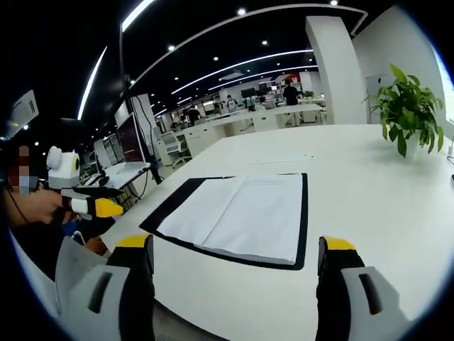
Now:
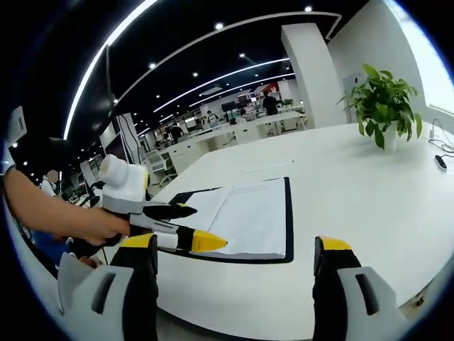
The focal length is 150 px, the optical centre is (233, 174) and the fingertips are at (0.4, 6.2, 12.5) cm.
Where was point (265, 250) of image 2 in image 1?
[274, 254]
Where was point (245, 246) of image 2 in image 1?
[255, 245]
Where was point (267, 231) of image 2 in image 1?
[280, 231]
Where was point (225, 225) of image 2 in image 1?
[235, 218]
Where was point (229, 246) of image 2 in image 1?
[237, 243]
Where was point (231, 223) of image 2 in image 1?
[243, 217]
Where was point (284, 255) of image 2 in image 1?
[294, 262]
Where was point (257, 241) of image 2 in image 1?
[269, 240]
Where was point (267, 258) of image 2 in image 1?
[275, 263]
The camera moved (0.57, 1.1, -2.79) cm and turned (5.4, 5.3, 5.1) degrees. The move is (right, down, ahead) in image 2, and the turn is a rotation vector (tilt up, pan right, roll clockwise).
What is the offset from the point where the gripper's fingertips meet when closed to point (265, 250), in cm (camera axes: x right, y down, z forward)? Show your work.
Match in image 1: (274, 254)
Lens distortion: noticeable, but triangulation still works here
With the camera's turn undone = (274, 254) rotated by (-5.4, -5.3, -5.1) degrees = (269, 267)
Parallax in y = 267 - 250 = 17 px
Pixels from centre = 267 - 174 = 93 px
Depth = (focal length · move down - pixels from centre · move ahead) / parallax = (150 · 1.1 - 93 · (-2.79)) / 17 = (165 - (-259.47)) / 17 = 424.47 / 17 = 25.0 cm
Right of the camera ≈ 5.9 cm
Down from the camera ≈ 14.3 cm
Offset = (right, down, depth) - fingertips = (5.9, 14.3, 25.0) - (0.4, 6.2, 12.5) = (5.5, 8.1, 12.5) cm
Would closing now pinch that exact spot? no
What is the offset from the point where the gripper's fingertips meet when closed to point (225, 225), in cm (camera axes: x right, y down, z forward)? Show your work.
Match in image 1: (235, 218)
Lens distortion: small
With the camera's turn undone = (235, 218) rotated by (-5.4, -5.3, -5.1) degrees = (226, 234)
Parallax in y = 234 - 225 = 9 px, too small to triangulate
Estimated depth ≈ 34.9 cm
Right of the camera ≈ -1.9 cm
Down from the camera ≈ 12.4 cm
Offset = (right, down, depth) - fingertips = (-1.9, 12.4, 34.9) - (0.4, 6.2, 12.5) = (-2.3, 6.2, 22.4) cm
Would closing now pinch that exact spot? no
